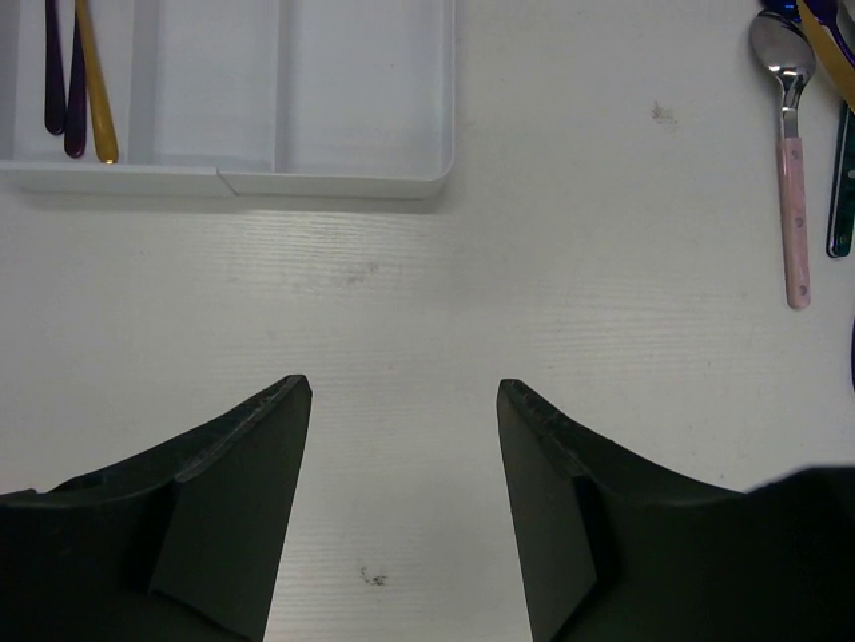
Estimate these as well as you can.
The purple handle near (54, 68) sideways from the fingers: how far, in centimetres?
21.7 centimetres to the left
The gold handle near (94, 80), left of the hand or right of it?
Left
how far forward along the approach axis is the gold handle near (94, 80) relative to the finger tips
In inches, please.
9.0 inches
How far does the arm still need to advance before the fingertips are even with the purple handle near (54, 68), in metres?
0.234 metres
